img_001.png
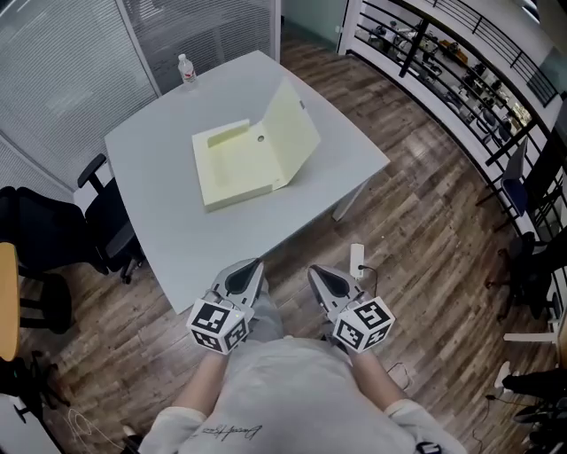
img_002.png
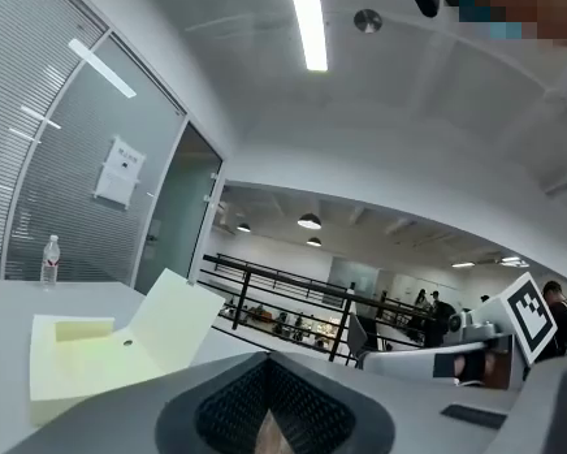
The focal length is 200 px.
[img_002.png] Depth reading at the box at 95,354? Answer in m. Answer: 0.29 metres
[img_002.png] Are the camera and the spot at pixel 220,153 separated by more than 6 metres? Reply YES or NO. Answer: NO
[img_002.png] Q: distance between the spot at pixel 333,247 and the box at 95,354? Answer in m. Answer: 5.51 metres
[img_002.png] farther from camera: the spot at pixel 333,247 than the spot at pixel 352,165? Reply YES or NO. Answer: YES
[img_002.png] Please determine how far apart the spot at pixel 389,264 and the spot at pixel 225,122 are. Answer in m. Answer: 5.37 metres
